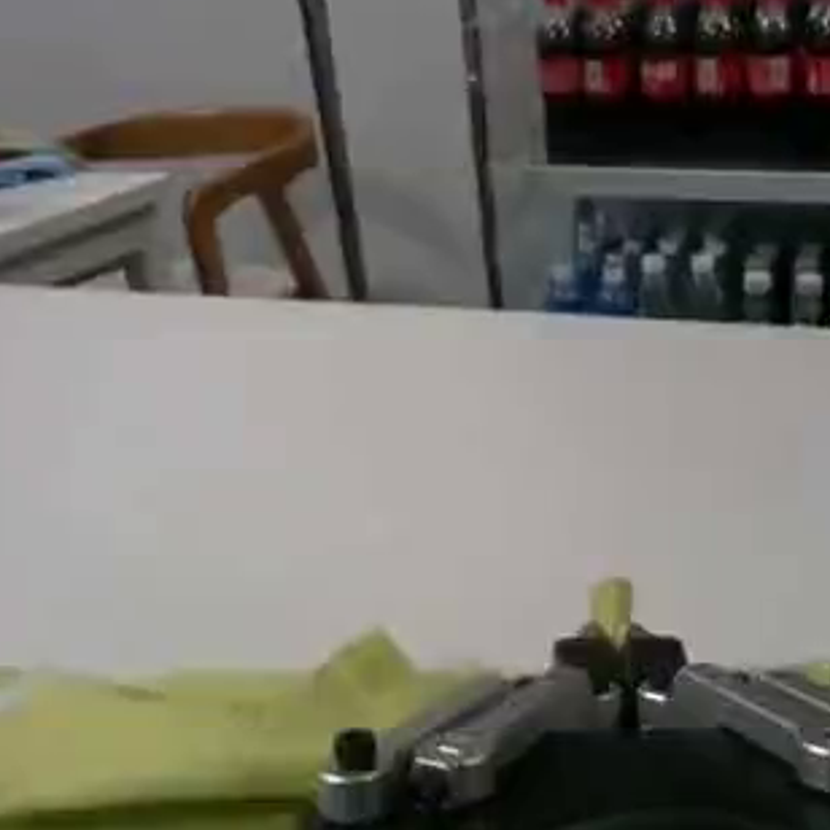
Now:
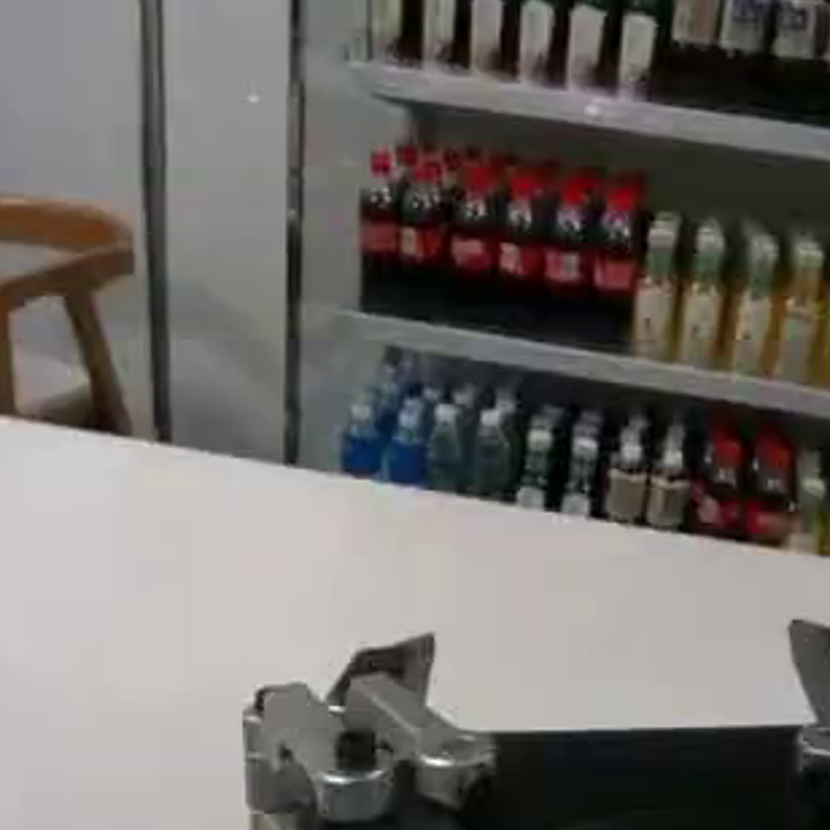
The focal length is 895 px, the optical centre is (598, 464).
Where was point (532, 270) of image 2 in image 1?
[734, 86]
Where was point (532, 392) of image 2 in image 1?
[742, 232]
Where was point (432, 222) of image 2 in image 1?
[616, 49]
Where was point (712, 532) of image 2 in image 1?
out of view
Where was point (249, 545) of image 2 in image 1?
[500, 399]
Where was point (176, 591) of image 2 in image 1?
[434, 454]
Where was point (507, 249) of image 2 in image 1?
[704, 65]
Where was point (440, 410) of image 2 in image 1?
[646, 262]
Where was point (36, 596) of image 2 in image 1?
[291, 471]
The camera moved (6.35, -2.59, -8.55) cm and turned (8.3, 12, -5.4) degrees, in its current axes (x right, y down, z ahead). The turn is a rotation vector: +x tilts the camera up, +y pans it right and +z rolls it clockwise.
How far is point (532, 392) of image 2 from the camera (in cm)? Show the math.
Match in image 1: (742, 232)
Lens distortion: small
With the camera's turn undone = (742, 232) rotated by (-8.3, -12, 5.4) degrees = (566, 374)
Shift in x = 566 − 532 = 34 px
Pixels from centre = 566 − 598 = -32 px
Depth = (focal length × move right − pixels from centre × move ahead) / shift = (895 × 6.35 − (-32) × (-8.55)) / 34 = (5683.25 − 273.6) / 34 = 5409.65 / 34 = 159.1 cm
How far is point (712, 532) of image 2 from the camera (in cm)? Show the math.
Match in image 1: out of view, so can't triangulate
Estimated depth ≈ 140.7 cm
